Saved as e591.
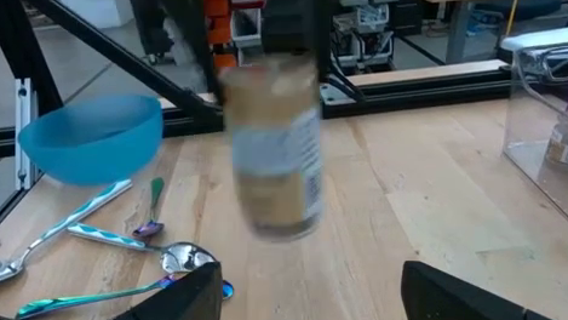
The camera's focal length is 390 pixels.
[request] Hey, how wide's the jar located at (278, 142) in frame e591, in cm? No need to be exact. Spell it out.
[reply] Six centimetres
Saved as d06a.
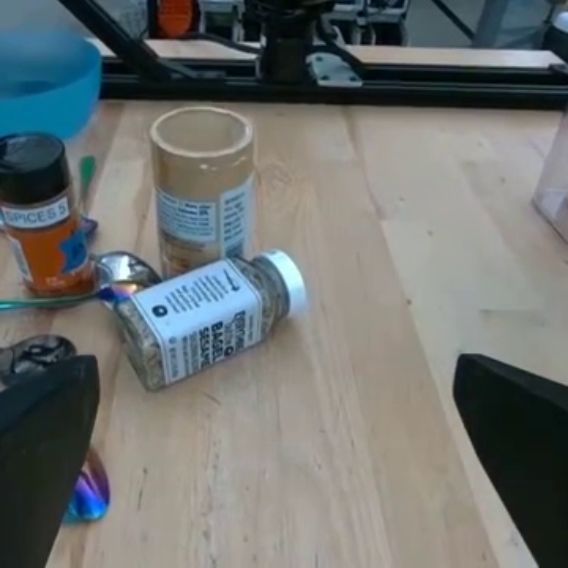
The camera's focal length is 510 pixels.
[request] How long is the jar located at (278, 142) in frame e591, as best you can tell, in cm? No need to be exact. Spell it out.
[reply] Twelve centimetres
